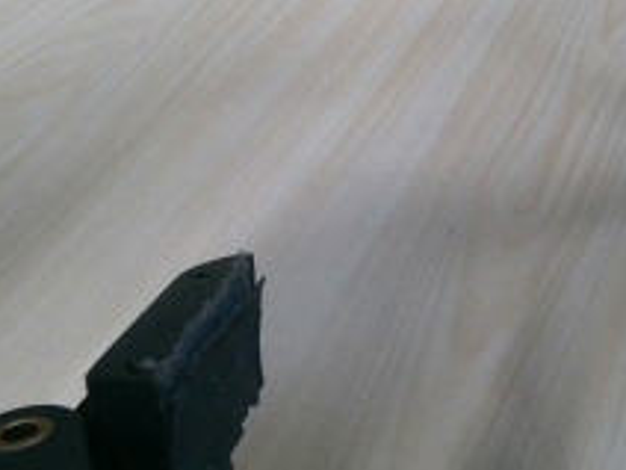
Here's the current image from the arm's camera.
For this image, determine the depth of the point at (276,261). 18.4 centimeters
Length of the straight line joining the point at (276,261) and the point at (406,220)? 4.0 centimeters
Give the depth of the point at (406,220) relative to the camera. 18.9 centimeters
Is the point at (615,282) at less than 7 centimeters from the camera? no
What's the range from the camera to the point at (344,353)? 16.4 centimeters
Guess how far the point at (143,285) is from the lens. 18.4 centimeters
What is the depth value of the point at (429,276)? 17.6 centimeters
